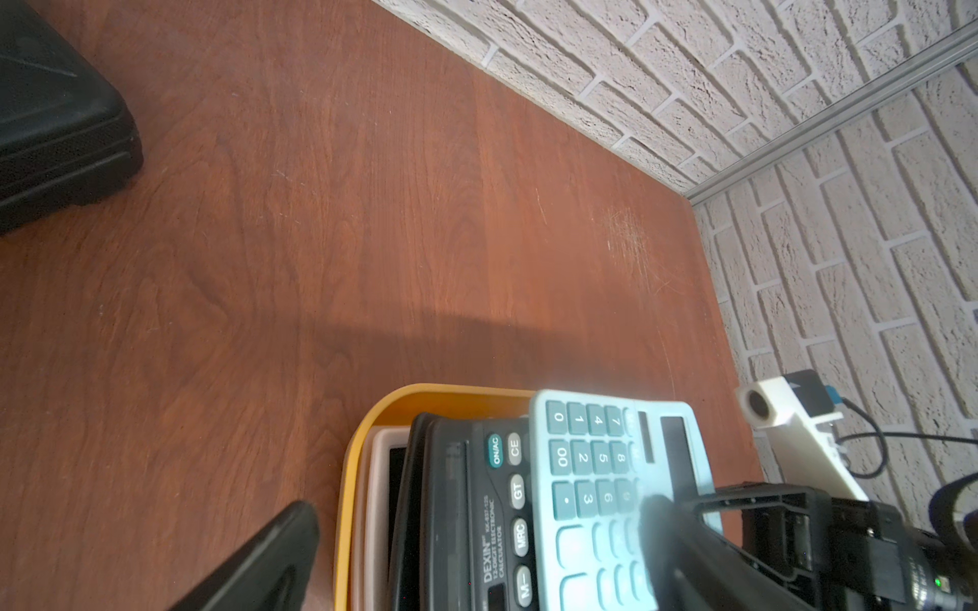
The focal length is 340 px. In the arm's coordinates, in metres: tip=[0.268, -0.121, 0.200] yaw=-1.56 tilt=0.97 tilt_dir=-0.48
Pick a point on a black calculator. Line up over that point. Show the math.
Black calculator: pixel (465, 507)
Going straight down, the gripper lands at: (352, 478)
Error right in the picture ≈ 0.042 m
Error up in the picture ≈ -0.011 m
Picture right, in the arm's axes = (cos(yaw), sin(yaw)) = (cos(-1.56), sin(-1.56)) = (0.011, -1.000)
Picture up, in the arm's axes = (-sin(yaw), cos(yaw)) = (1.000, 0.011)
Move = error right · picture right + error up · picture up = 0.042 · (0.011, -1.000) + (-0.011) · (1.000, 0.011) = (-0.011, -0.042) m
New position = tip + move = (0.268, -0.121) + (-0.011, -0.042) = (0.257, -0.163) m
Length of the move = √((-0.011)² + (-0.042)²) = 0.043 m
Lined up before the move (within 0.02 m)? 0.043 ≥ 0.02, so no
